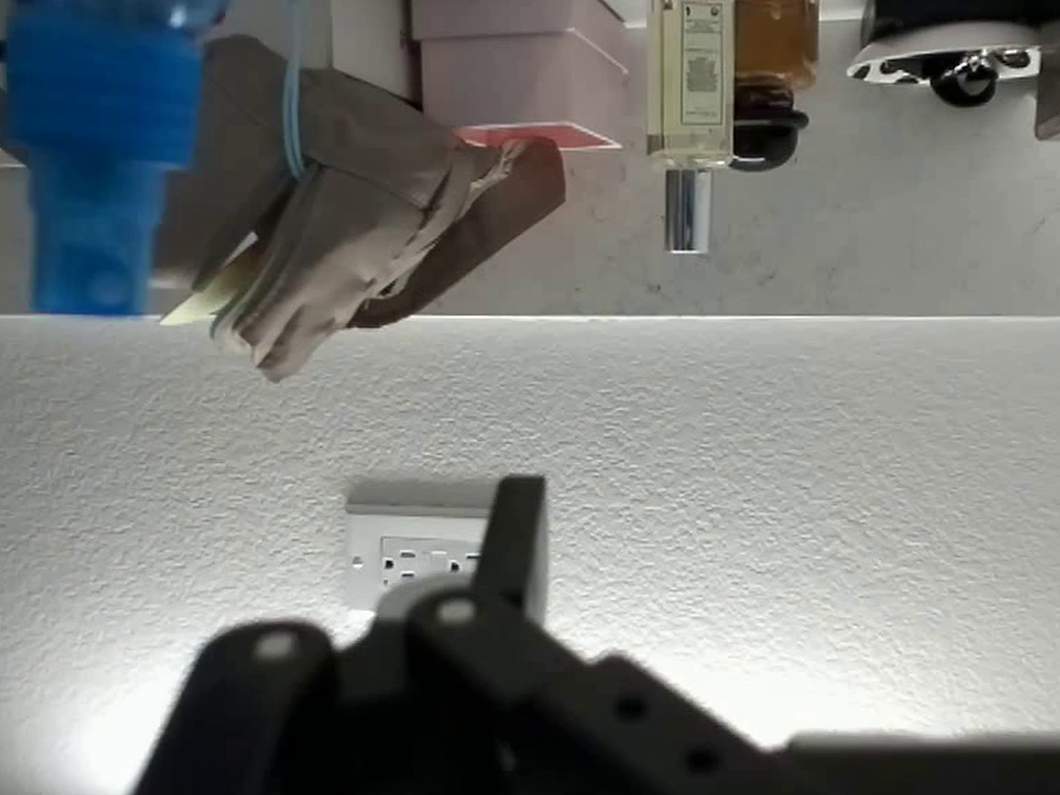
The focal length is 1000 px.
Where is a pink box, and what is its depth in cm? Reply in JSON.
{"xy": [518, 34], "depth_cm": 43.2}
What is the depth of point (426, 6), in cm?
43.4
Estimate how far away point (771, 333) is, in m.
0.563
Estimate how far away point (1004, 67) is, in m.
0.475
